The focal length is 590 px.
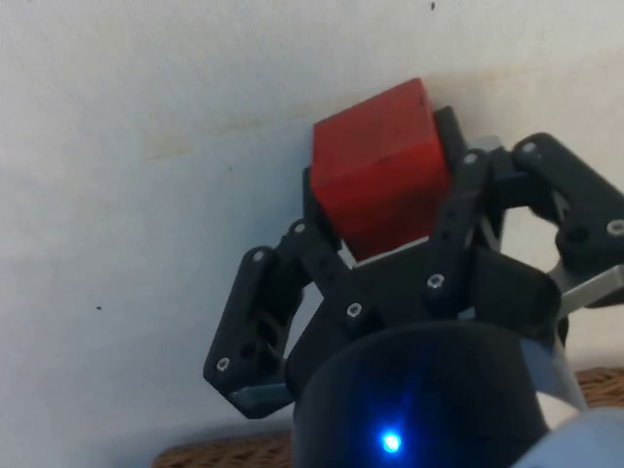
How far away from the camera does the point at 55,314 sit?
0.335m

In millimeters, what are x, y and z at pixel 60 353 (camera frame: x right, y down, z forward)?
(-151, 65, 357)

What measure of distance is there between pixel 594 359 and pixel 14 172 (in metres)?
0.325

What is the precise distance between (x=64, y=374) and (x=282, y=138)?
21.9 cm

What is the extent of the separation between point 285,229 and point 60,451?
265mm

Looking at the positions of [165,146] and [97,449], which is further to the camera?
[97,449]

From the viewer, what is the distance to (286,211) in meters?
0.284

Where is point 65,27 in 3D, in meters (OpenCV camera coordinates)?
(-0.096, -0.084, 0.232)

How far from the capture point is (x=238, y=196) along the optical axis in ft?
0.919

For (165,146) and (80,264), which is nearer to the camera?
(165,146)

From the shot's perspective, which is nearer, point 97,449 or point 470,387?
point 470,387

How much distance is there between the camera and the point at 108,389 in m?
0.378

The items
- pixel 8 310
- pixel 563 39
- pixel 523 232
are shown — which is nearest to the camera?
pixel 563 39

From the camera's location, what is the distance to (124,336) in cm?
34.6

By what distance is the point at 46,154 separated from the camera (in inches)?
10.58

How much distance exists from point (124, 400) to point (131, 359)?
4.3cm

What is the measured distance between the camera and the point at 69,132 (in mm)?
261

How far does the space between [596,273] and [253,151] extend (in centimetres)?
15.9

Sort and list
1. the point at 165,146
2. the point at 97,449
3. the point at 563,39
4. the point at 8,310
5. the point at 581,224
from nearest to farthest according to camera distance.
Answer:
the point at 581,224, the point at 563,39, the point at 165,146, the point at 8,310, the point at 97,449

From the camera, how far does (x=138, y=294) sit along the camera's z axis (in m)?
0.324

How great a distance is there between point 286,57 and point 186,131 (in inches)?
2.19

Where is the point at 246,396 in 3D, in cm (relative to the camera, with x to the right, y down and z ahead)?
(-1.9, 4.3, 16.7)

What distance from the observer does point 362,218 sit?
22.1 cm
